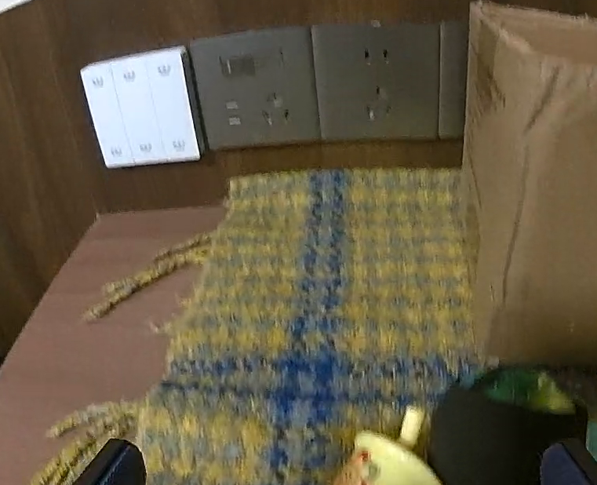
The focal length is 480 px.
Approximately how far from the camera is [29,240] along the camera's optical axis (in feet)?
1.483

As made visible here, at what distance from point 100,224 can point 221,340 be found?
217mm

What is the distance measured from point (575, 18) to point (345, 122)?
0.569ft

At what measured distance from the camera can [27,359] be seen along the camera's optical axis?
28.4cm

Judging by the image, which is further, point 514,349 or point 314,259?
point 314,259

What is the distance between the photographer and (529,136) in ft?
0.498

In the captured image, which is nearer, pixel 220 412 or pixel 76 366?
pixel 220 412

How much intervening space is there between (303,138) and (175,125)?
96 mm

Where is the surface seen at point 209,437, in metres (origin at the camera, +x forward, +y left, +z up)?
(0.206, 0.042, -0.088)

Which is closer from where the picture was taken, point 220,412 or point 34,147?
point 220,412

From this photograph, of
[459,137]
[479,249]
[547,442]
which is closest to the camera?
[547,442]

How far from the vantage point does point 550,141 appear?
148mm

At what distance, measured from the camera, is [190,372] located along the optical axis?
241 mm

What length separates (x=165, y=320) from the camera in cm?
29.3

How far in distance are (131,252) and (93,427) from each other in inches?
6.43

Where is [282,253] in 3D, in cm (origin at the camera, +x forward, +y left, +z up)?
(31.6, 1.1, -0.7)

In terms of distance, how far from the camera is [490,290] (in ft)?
0.656

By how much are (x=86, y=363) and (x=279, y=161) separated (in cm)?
20.1

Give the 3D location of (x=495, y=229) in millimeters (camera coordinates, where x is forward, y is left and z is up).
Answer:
(194, -83, 7)

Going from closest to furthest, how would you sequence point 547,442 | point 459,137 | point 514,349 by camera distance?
point 547,442 → point 514,349 → point 459,137

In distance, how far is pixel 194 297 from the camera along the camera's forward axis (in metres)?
0.295

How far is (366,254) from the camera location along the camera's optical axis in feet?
1.005

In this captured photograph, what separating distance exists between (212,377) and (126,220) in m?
0.219
